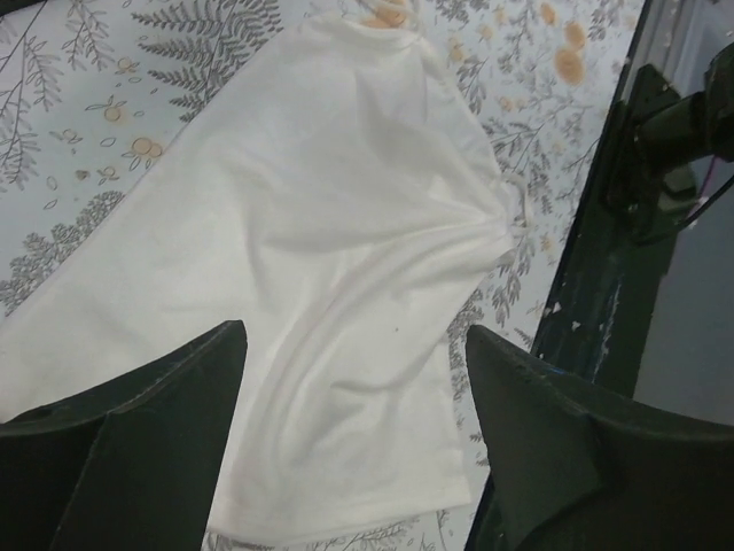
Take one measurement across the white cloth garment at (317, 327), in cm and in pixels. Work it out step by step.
Actual size ~ 28.7 cm
Edge pixels: (150, 171), (461, 462)
Apparent size = sqrt((461 - 150)**2 + (462 - 171)**2) = 426 px
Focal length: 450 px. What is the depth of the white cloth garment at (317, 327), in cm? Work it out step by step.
Depth = focal length * actual size / apparent size = 450 * 28.7 / 426 = 30.3 cm
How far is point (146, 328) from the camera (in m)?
0.254
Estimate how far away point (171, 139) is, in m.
0.277
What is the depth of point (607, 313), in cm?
42.0
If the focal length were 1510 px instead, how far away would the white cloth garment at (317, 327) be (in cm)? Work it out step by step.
Depth = focal length * actual size / apparent size = 1510 * 28.7 / 426 = 101.7 cm
